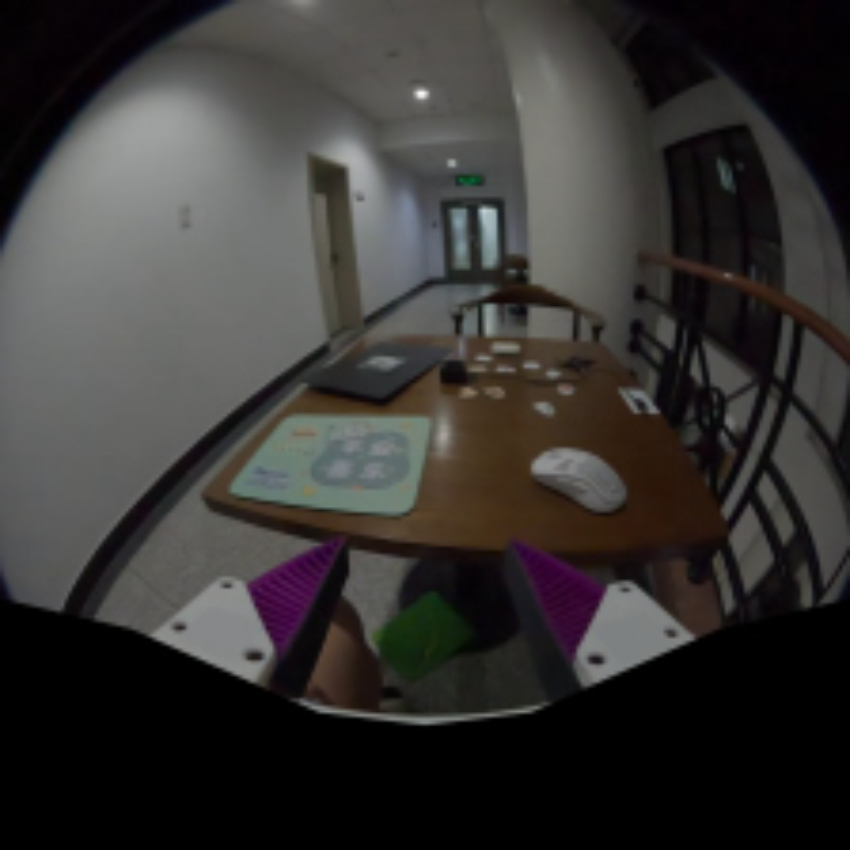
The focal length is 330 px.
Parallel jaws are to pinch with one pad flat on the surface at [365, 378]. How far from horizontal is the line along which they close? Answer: Approx. 88 deg.
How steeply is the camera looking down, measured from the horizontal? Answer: Approx. 31 deg.
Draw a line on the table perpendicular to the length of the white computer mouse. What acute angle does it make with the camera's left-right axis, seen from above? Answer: Approx. 43 deg.
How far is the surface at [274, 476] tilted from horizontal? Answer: Approx. 1 deg.
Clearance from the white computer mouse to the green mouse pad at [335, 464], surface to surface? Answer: Approx. 135 mm.
